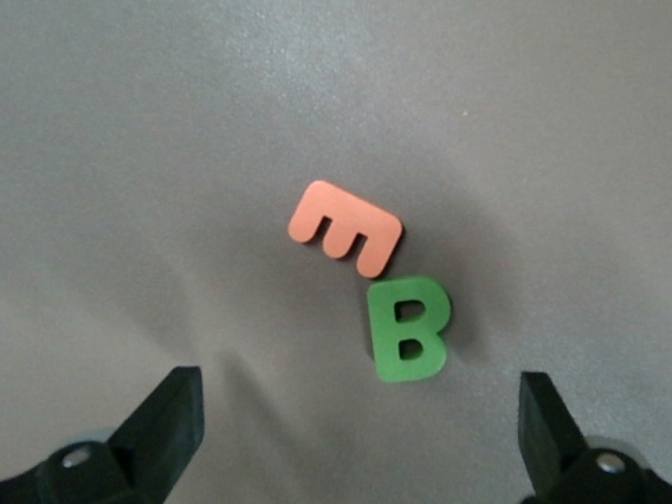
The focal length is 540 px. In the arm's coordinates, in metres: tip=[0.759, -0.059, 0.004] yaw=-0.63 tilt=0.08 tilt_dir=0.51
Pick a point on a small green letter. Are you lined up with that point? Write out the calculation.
Small green letter: at (396, 332)
Spot straight below the gripper: (363, 387)
Offset right in the image ≈ 0.011 m
Offset up in the image ≈ 0.019 m
Image right, in the arm's axes = (cos(yaw), sin(yaw)) = (cos(-0.63), sin(-0.63)) = (0.808, -0.589)
Image up, in the arm's axes = (-sin(yaw), cos(yaw)) = (0.589, 0.808)
Move = offset right × image right + offset up × image up = 0.011 × (0.808, -0.589) + 0.019 × (0.589, 0.808) = (0.020, 0.009) m
New position = tip + move = (0.759, -0.059) + (0.020, 0.009) = (0.779, -0.050) m
Distance to move = √(0.020² + 0.009²) = 0.022 m
Lined up (within 0.02 m)? 0.022 ≥ 0.02, so no
